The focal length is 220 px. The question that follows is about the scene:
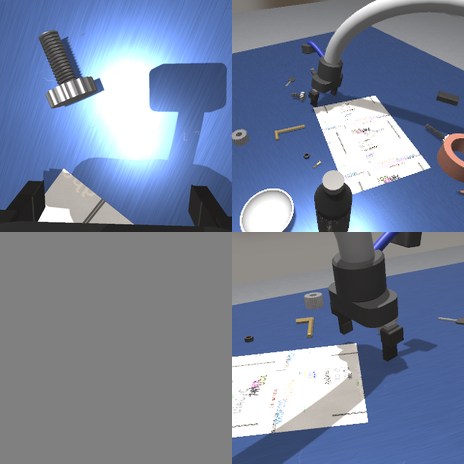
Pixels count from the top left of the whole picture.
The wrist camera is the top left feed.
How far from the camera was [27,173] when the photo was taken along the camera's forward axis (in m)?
0.157

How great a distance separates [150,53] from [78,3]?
5.5 centimetres

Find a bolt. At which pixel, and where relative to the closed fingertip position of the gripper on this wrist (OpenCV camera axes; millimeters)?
[64, 73], offset (-30, -72, -8)

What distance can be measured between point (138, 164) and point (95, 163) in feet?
0.094

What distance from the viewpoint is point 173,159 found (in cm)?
13.9

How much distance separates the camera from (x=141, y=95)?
138mm

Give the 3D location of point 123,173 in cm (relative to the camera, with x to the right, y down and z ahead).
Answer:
(0.5, 3.8, 14.5)

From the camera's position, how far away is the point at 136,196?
0.145 metres

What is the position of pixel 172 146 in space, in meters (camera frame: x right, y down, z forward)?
(0.035, 0.019, 0.138)

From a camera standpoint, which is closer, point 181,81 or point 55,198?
point 181,81

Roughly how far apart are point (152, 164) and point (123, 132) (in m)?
0.028

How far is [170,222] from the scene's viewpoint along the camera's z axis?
0.471ft

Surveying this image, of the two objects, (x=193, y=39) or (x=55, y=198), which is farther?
(x=55, y=198)

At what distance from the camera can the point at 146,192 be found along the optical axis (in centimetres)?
14.4

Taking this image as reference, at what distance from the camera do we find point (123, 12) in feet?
0.443

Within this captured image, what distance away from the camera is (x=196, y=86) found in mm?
132

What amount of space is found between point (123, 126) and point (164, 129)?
1.02 inches
